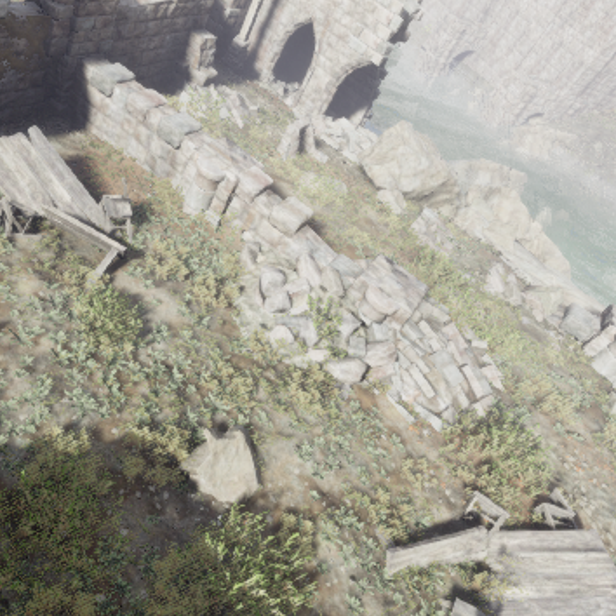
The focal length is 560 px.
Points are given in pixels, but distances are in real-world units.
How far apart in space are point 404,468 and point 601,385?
24.0 ft

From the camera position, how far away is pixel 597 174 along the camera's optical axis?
36.7 meters

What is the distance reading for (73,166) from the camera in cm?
1222

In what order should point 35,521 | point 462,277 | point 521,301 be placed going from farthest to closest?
point 521,301, point 462,277, point 35,521

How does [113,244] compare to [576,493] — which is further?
[576,493]

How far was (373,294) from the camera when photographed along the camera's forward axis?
1150 cm

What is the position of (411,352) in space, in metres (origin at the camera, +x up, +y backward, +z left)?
(-0.83, -11.68, -1.99)

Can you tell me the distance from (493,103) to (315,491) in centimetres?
3737

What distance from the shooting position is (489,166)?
28156mm

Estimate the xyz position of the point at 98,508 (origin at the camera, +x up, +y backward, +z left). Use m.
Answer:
(-2.38, -6.61, 2.53)

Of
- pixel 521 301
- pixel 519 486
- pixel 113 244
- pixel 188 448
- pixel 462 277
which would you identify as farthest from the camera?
pixel 521 301

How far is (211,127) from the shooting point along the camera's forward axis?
1622 centimetres

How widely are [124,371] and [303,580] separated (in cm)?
404

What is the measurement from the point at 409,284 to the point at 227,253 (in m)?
4.01

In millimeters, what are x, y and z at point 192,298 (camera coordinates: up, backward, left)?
(215, -10614, 2281)

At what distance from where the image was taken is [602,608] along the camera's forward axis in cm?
888

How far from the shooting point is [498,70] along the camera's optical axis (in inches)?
1709

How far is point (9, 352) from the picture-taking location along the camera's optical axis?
8259 mm

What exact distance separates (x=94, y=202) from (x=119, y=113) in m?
3.14

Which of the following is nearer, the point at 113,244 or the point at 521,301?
the point at 113,244

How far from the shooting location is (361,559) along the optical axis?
8.45m

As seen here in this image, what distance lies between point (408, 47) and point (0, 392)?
1841 inches

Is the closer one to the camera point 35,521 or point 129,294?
point 35,521
